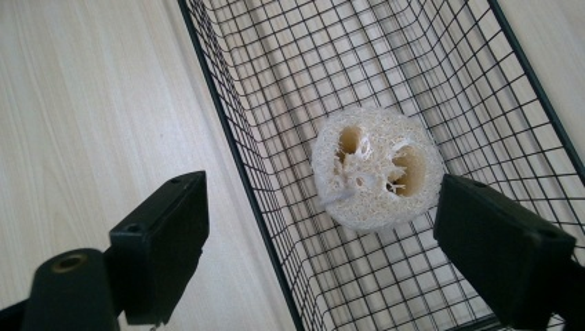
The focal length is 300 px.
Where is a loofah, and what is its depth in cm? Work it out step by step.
Pixel: (375, 168)
Edges: (315, 179), (438, 154)
Size in the image = sqrt((438 - 315)**2 + (179 - 154)**2) = 126 px
Real size ~ 5.9 cm
Distance = focal length * real size / size in the image = 300 * 5.9 / 126 = 14.0 cm
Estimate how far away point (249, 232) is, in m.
0.223
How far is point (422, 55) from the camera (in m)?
0.224
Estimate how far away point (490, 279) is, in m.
0.072
